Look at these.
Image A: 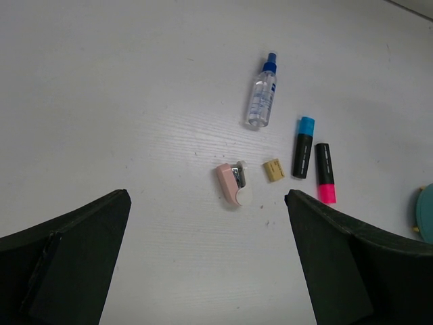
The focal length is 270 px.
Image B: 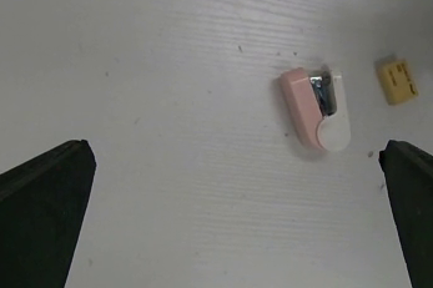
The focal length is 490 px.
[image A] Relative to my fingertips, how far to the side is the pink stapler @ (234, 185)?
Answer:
right by 2.9 cm
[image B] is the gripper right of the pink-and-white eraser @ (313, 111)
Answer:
no
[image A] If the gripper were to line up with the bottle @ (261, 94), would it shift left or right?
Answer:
right
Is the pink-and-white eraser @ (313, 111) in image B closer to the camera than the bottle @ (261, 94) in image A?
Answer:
yes
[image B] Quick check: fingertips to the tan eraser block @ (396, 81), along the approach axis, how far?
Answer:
16.9 cm
